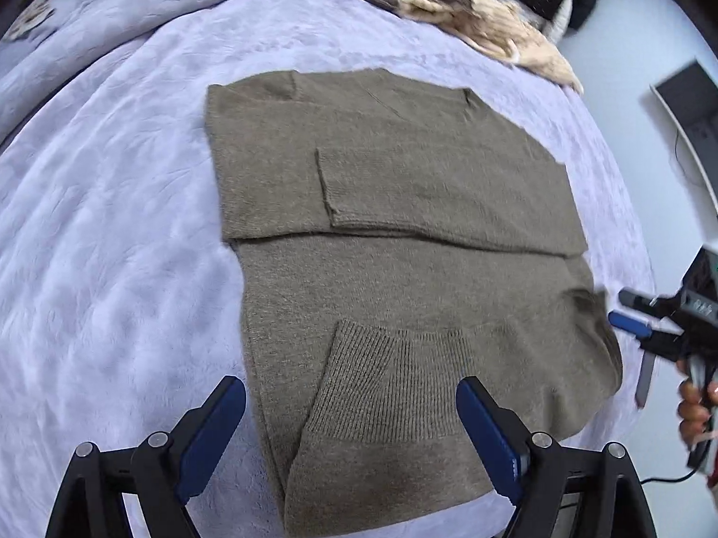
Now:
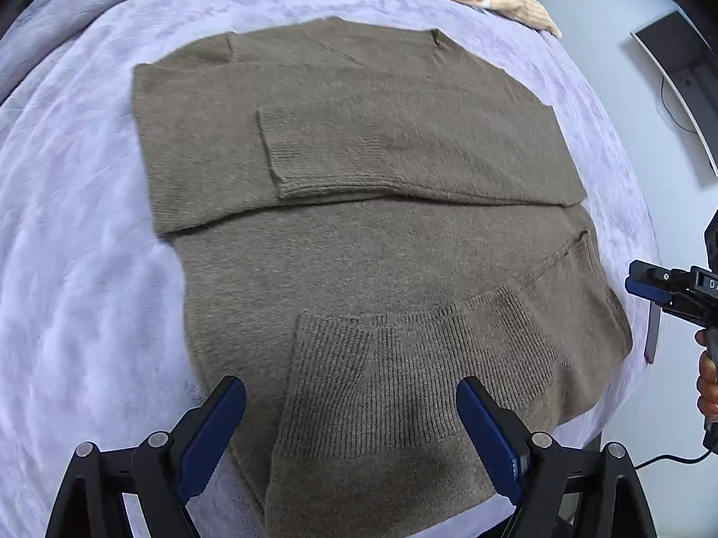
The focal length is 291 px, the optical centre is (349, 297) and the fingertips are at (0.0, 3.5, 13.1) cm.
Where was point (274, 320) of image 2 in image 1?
[317, 323]
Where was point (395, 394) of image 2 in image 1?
[408, 395]
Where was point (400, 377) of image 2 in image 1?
[412, 381]
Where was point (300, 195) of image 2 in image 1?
[349, 226]
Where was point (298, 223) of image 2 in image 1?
[343, 248]
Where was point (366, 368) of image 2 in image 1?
[387, 368]
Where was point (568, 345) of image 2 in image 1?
[556, 373]
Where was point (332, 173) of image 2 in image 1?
[375, 212]
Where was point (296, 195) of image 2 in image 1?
[345, 226]
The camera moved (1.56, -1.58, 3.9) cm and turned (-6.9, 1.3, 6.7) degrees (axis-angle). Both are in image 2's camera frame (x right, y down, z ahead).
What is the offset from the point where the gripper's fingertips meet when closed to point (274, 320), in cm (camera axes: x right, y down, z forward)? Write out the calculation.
Match in image 1: (317, 323)
Lens distortion: small
Without the rotation = (317, 323) rotated by (6.9, -1.3, -6.7) degrees = (312, 292)
Disparity in x = 312 - 274 = 38 px
Pixels from centre = 312 - 349 = -37 px
Depth = (focal length * move right - pixels from centre * move ahead) / disparity = (291 * 1.56 - (-37) * 3.9) / 38 = (453.96 - (-144.3)) / 38 = 598.26 / 38 = 15.7 cm
Right of the camera ~ -4.2 cm
Down from the camera ~ 1.3 cm
From the fingertips = (right, down, depth) - fingertips = (-4.2, 1.3, 15.7) - (0.0, 3.5, 13.1) = (-4.2, -2.2, 2.6) cm
Would the fingertips close on that exact spot? no
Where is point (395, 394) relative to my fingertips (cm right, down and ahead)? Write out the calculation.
Match in image 1: (408, 395)
Lens distortion: small
Without the rotation = (408, 395) rotated by (6.9, -1.3, -6.7) degrees = (408, 350)
Disparity in y = 350 - 394 = -44 px
Pixels from centre = 350 - 297 = 53 px
Depth = (focal length * move down - pixels from centre * move ahead) / disparity = (291 * (-1.58) - 53 * 3.9) / (-44) = (-459.78 - 206.7) / (-44) = -666.48 / (-44) = 15.1 cm
Right of the camera ~ 2.5 cm
Down from the camera ~ 5.3 cm
From the fingertips = (right, down, depth) - fingertips = (2.5, 5.3, 15.1) - (0.0, 3.5, 13.1) = (2.5, 1.8, 2.0) cm
Would the fingertips close on that exact spot? no
